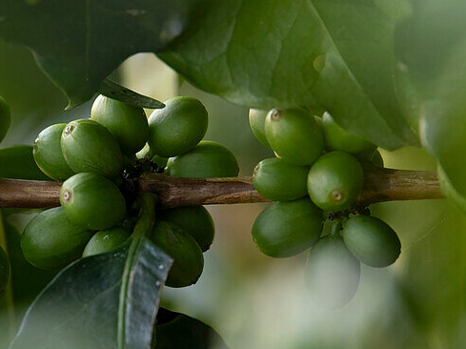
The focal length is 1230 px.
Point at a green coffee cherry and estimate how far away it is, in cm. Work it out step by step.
Position in the image: (53, 239)
Opposite edges: (21, 248), (91, 230)
Apparent size = √((91 − 21)² + (248 − 230)²) = 72 px
Physical size ≈ 1.5 cm
Distance = focal length × physical size / apparent size = 1230 × 1.5 / 72 = 25.6 cm
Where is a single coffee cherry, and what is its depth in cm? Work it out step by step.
Position in the image: (204, 162)
Opposite edges: (166, 165), (235, 160)
Apparent size = √((235 − 166)² + (165 − 160)²) = 69 px
Physical size ≈ 1.5 cm
Distance = focal length × physical size / apparent size = 1230 × 1.5 / 69 = 26.7 cm
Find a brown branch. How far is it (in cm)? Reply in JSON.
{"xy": [145, 182], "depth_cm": 25.9}
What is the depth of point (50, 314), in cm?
24.1
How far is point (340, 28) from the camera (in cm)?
23.4
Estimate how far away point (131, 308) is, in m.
0.237
